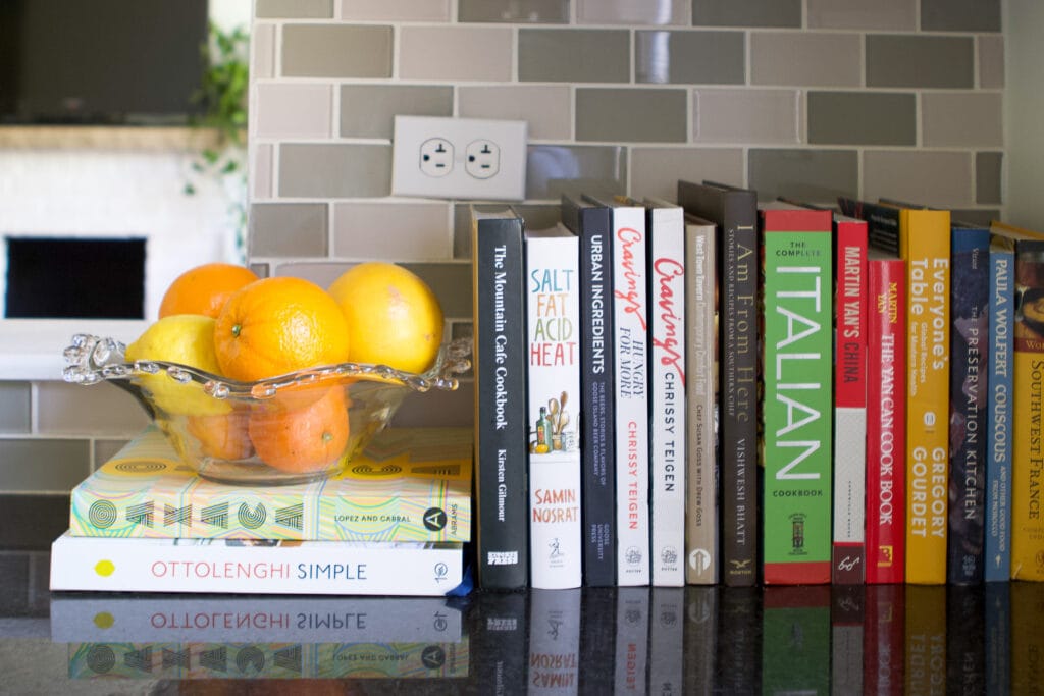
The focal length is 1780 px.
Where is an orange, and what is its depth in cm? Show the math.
Pixel: (278, 330)
Opposite edges: (214, 340), (344, 319)
Size in pixels = sqrt((344 - 214)^2 + (340 - 319)^2) = 132 px
Physical size: about 8.9 cm
Distance from the camera = focal length * physical size / size in pixels = 1780 * 8.9 / 132 = 120.0 cm
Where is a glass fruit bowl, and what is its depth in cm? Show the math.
Pixel: (263, 409)
Opposite edges: (66, 381), (451, 390)
Size in pixels = sqrt((451 - 66)^2 + (390 - 381)^2) = 385 px
Physical size: about 26.9 cm
Distance from the camera = focal length * physical size / size in pixels = 1780 * 26.9 / 385 = 124.4 cm
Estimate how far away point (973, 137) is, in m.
1.473
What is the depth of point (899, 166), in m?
1.476
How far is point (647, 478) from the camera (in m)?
1.230
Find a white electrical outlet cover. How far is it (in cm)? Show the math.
Pixel: (459, 158)
Opposite edges: (393, 155), (525, 162)
Size in pixels = sqrt((525 - 393)^2 + (162 - 155)^2) = 132 px
Physical size: about 10.8 cm
Distance from the camera = focal length * physical size / size in pixels = 1780 * 10.8 / 132 = 145.6 cm
